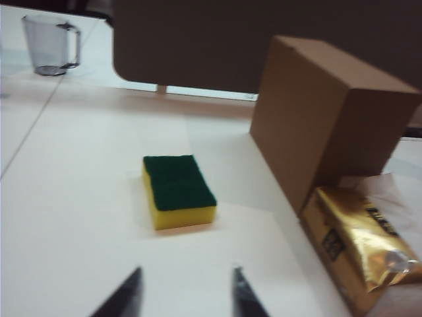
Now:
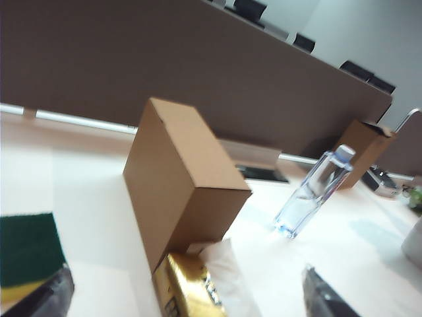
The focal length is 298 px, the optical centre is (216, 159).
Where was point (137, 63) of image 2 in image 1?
[252, 19]
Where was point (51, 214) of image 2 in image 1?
[191, 156]
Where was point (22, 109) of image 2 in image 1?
[154, 86]
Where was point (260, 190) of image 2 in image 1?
[411, 147]
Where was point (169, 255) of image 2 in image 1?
[317, 189]
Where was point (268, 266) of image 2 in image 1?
out of view
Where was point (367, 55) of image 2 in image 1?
out of view
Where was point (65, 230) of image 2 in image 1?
[205, 174]
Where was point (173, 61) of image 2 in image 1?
[289, 9]
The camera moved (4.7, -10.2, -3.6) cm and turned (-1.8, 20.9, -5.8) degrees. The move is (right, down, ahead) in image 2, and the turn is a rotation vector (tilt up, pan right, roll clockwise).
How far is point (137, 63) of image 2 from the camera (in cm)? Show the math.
In image 1: (252, 19)
Lens distortion: small
Without the rotation = (252, 19) rotated by (1.8, -20.9, 5.8) degrees = (157, 4)
Shift in y = 4 - 63 = -59 px
Pixels from centre = 4 - 159 = -155 px
Depth = (focal length * move down - pixels from centre * move ahead) / shift = (298 * (-10.2) - (-155) * (-3.6)) / (-59) = (-3039.6 - 558) / (-59) = -3597.6 / (-59) = 61.0 cm
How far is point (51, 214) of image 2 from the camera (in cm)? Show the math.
In image 1: (191, 156)
Lens distortion: small
Without the rotation = (191, 156) rotated by (1.8, -20.9, 5.8) degrees = (74, 137)
Shift in y = 137 - 214 = -77 px
Pixels from centre = 137 - 159 = -22 px
Depth = (focal length * move down - pixels from centre * move ahead) / shift = (298 * (-10.2) - (-22) * (-3.6)) / (-77) = (-3039.6 - 79.2) / (-77) = -3118.8 / (-77) = 40.5 cm
